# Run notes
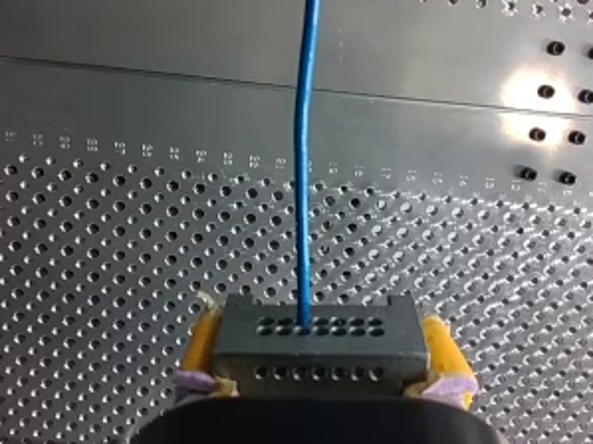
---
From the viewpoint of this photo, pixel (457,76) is 43.0 centimetres away.
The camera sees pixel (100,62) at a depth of 43.3 centimetres.
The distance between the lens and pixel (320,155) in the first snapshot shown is 44.8 centimetres.
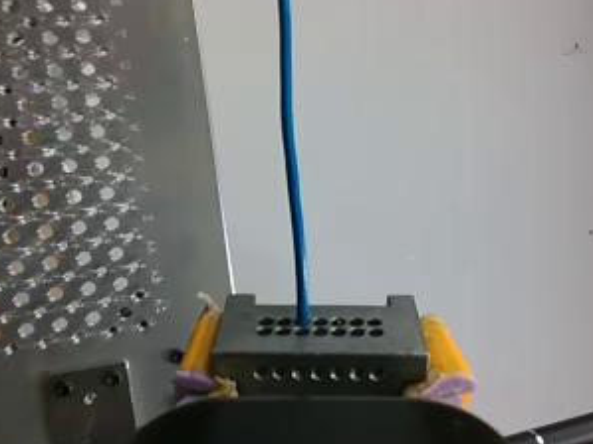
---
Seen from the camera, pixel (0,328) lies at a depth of 38.1 centimetres.
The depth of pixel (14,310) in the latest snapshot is 38.3 centimetres.
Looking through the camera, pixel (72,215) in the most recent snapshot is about 39.1 centimetres away.
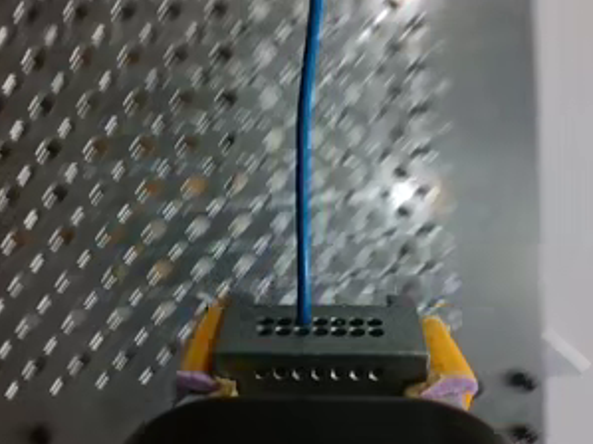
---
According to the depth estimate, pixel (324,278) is 29.0 centimetres from the camera.
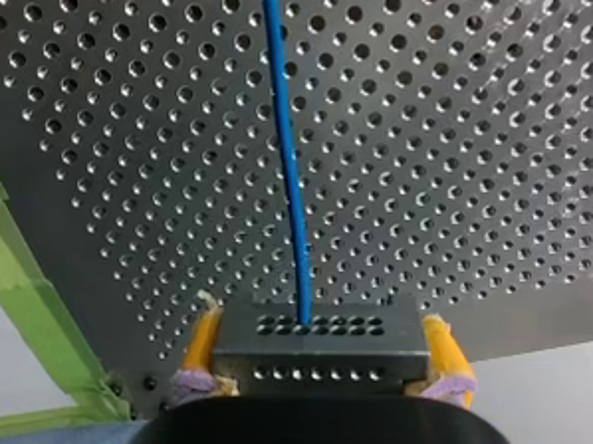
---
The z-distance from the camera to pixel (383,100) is 34.1 centimetres.
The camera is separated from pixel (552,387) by 47.6 centimetres.
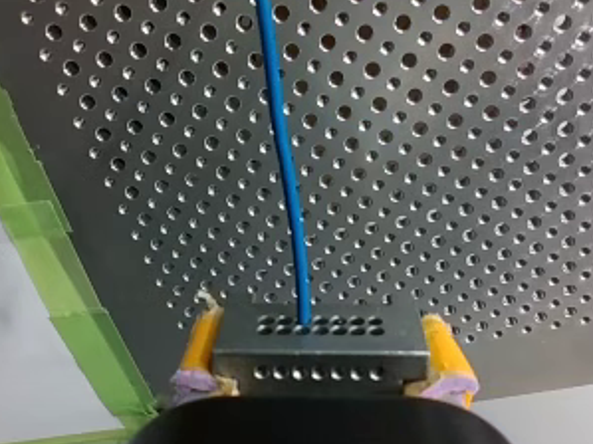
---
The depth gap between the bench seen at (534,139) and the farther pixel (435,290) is 6.0 centimetres.
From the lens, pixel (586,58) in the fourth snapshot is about 32.7 centimetres away.
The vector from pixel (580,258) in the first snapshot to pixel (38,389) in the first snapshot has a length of 45.7 centimetres.
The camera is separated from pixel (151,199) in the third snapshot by 27.6 centimetres.
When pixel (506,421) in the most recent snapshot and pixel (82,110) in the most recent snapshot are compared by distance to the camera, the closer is pixel (82,110) in the most recent snapshot.
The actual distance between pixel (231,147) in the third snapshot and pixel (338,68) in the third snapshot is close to 6.2 centimetres.
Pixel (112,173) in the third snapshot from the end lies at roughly 27.3 centimetres from the camera.
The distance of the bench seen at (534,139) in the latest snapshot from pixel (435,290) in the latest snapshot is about 12.0 centimetres.
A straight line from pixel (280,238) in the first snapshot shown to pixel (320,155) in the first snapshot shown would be 7.2 centimetres long.
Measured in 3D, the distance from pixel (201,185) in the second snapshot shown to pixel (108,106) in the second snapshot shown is 7.8 centimetres.
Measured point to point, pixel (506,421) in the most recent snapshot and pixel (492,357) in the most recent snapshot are 7.6 centimetres apart.
